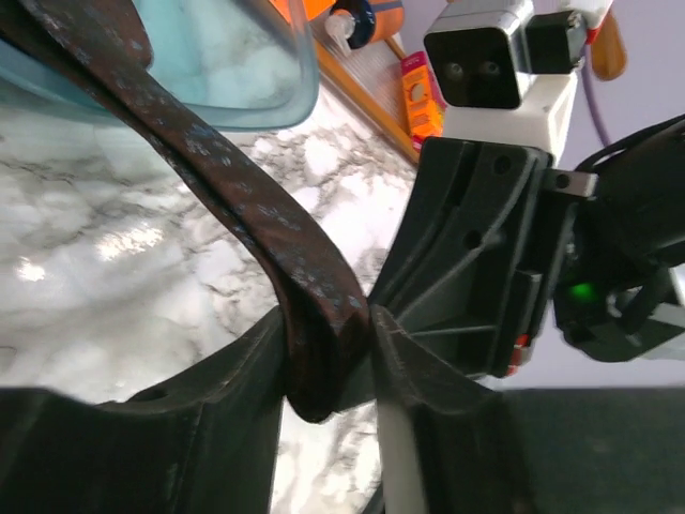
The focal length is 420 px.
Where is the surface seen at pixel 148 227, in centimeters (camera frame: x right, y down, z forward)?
(-12.3, -2.2, 26.1)

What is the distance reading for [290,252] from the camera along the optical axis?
0.439 feet

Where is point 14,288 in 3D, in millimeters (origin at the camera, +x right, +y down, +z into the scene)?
(-157, 13, 196)

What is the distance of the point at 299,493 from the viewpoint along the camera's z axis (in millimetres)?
326

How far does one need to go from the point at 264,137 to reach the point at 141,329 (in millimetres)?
204

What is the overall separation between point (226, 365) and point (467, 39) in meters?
0.159

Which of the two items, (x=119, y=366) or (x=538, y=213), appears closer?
(x=538, y=213)

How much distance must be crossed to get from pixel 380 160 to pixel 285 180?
22.2 cm

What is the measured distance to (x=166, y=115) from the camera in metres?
0.145

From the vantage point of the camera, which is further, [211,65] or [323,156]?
[323,156]

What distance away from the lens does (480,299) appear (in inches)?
7.26

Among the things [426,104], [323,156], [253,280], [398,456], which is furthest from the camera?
[426,104]

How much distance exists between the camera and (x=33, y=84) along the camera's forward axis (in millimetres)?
148

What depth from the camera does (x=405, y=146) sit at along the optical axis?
598mm

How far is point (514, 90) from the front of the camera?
179mm

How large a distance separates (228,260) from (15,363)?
145 millimetres

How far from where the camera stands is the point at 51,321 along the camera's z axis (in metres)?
0.206

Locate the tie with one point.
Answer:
(214, 161)
